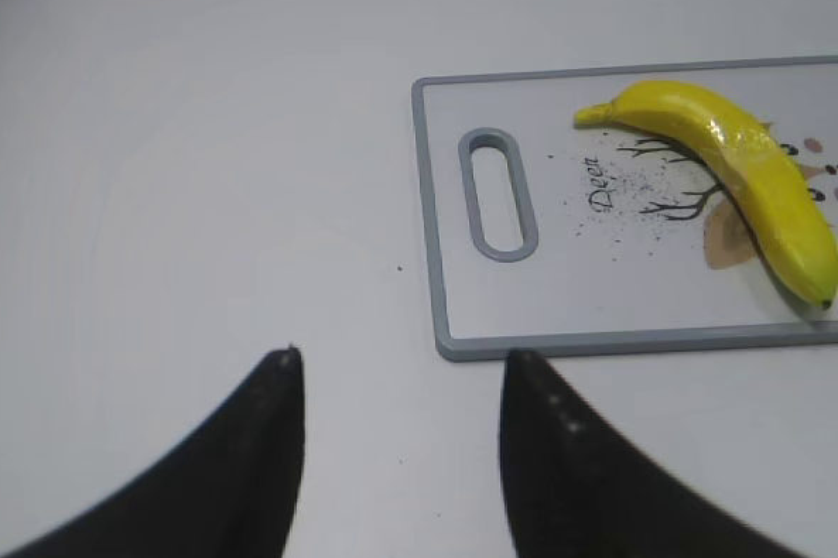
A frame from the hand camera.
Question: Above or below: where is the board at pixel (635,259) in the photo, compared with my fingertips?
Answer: above

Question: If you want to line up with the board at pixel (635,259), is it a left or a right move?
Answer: right

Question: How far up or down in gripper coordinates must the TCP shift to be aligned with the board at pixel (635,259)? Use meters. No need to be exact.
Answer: down by 0.09 m

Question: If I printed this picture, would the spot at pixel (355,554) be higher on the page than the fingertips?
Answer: no

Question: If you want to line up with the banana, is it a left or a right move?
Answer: right

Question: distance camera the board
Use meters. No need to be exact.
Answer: 0.40 m

